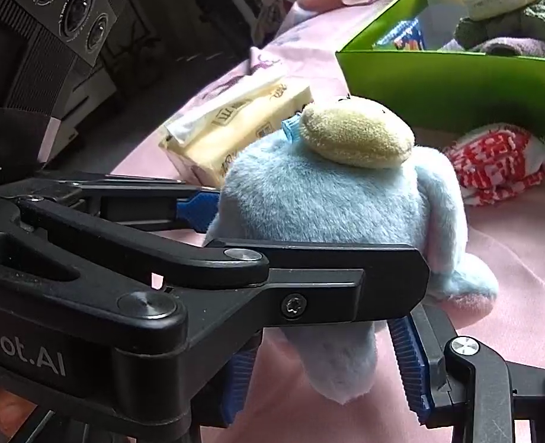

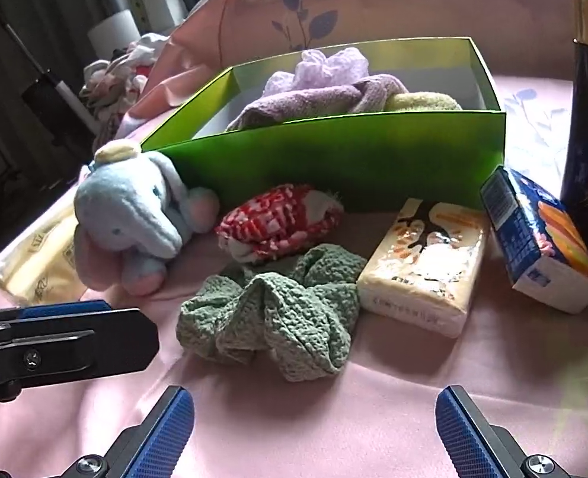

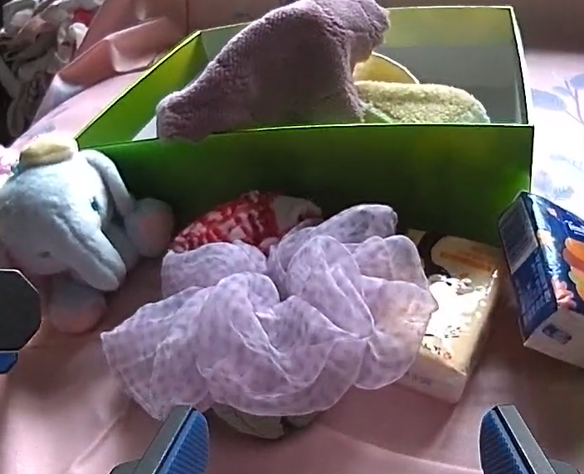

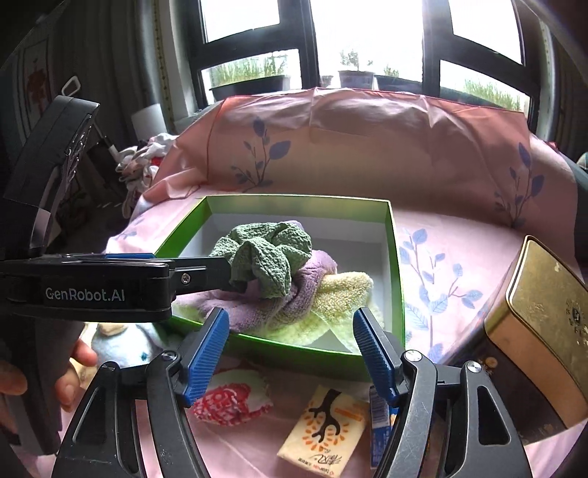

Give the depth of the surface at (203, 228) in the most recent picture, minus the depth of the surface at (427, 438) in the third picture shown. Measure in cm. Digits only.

15.4

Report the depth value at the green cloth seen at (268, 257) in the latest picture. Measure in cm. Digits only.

17.2

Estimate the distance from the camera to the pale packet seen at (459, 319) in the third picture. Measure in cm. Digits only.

18.7

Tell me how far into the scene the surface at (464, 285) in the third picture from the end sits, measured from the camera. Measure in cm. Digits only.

14.7

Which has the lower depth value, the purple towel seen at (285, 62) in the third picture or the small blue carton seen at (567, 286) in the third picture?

small blue carton

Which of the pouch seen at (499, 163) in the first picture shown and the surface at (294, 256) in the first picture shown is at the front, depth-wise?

surface at (294, 256) in the first picture shown

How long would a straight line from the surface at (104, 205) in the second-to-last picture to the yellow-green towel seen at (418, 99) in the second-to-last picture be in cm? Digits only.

17.9

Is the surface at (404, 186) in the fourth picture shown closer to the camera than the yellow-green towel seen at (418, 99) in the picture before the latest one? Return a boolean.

false

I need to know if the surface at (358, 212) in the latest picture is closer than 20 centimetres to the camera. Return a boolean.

false

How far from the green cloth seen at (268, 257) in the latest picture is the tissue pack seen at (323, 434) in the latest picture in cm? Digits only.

14.7

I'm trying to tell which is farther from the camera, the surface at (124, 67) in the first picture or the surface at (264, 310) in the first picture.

surface at (124, 67) in the first picture

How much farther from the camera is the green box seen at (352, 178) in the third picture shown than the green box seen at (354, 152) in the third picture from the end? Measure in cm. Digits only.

3.5

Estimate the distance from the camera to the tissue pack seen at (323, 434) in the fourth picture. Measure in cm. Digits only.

13.0

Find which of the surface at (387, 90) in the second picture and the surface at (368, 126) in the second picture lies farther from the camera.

surface at (387, 90) in the second picture

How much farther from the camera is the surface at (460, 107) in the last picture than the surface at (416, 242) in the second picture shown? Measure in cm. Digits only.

13.9

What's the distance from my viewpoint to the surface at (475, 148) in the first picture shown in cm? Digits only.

18.4

